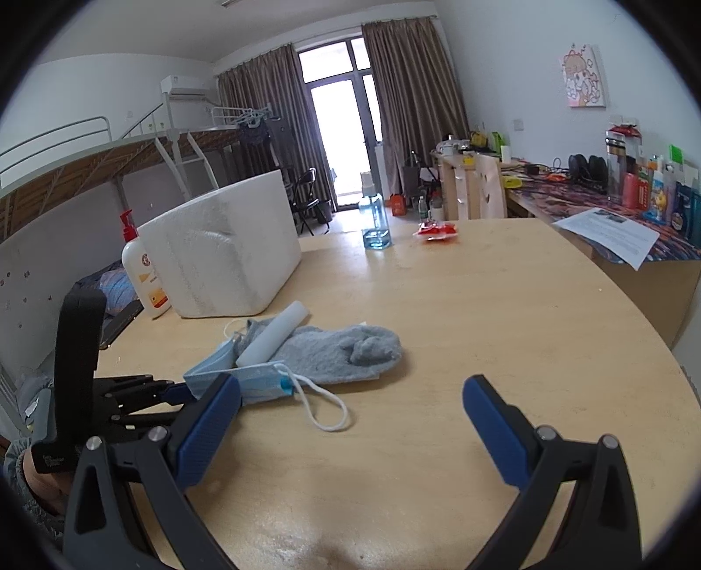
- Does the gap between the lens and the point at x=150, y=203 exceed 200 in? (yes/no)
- No
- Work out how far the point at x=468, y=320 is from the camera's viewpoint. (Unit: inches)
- 9.7 in
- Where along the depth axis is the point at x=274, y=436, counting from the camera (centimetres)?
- 17.7 cm
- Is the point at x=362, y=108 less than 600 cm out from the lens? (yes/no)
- Yes
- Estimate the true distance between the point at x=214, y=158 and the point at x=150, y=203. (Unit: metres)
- 1.365 m
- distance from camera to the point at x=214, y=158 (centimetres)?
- 311.2 cm
